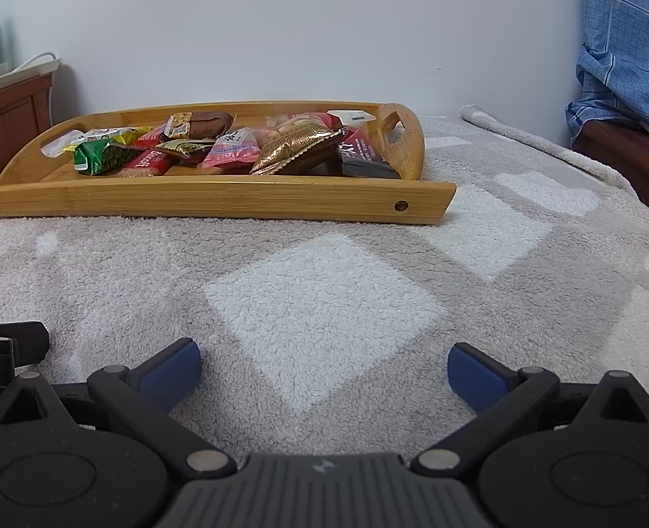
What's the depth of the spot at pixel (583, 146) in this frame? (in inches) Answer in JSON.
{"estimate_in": 21.3}
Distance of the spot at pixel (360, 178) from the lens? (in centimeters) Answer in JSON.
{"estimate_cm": 22.6}
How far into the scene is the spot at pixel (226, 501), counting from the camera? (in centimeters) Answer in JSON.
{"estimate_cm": 4.9}
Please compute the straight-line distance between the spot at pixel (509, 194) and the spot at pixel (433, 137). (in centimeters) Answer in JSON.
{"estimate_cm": 16.7}
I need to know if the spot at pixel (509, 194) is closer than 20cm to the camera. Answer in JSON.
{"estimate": false}
